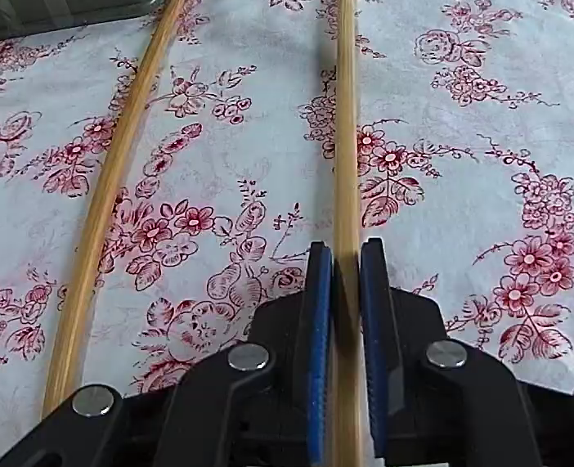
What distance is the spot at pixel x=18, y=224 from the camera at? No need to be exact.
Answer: 16 centimetres
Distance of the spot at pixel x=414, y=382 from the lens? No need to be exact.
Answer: 8 centimetres
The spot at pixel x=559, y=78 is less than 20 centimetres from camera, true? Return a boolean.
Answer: true
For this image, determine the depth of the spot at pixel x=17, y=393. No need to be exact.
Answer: 13 centimetres
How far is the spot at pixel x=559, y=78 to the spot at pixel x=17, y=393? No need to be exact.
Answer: 21 centimetres
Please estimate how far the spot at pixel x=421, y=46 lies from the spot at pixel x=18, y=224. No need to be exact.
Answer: 16 centimetres
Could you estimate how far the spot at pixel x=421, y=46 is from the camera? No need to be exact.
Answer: 17 centimetres
